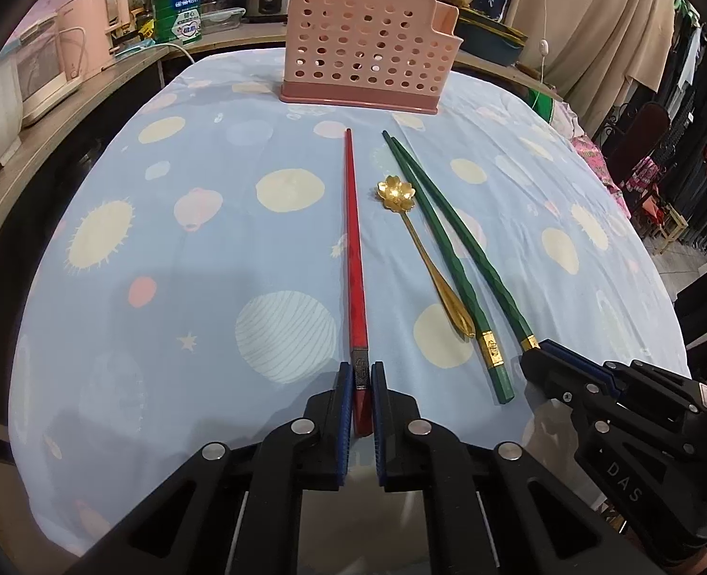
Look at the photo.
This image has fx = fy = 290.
Input: Please tell me the depth of the gold flower-headed spoon at (422, 251) as seen from the camera. Use inches. No need to be exact. Digits only.
Output: 7
Input: Please tell me the depth of the pink perforated holder at (365, 52) as seen from the camera. Use inches. No need to be exact. Digits only.
Output: 9
Input: Please tell me the depth of the red chopstick at (352, 241) as seen from the camera. Use inches. No need to be exact. Digits only.
Output: 7
Input: Please tell me the depth of pixel (290, 309) as seen from the camera. Use inches. No need to be exact. Digits only.
Output: 6
Input: Please tell me the depth of the table at (124, 280) as seen from the camera. Use inches. No need to be exact. Digits only.
Output: 5
